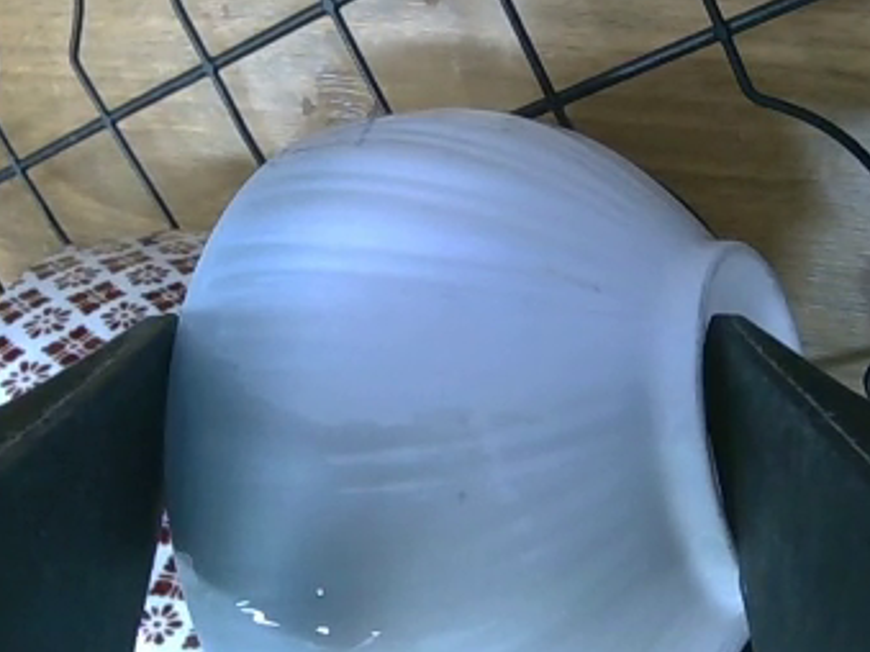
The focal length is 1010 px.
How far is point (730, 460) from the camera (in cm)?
12.7
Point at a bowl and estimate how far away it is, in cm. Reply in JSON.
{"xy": [460, 566], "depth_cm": 12.1}
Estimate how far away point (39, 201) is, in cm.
28.6
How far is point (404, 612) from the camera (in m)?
0.121
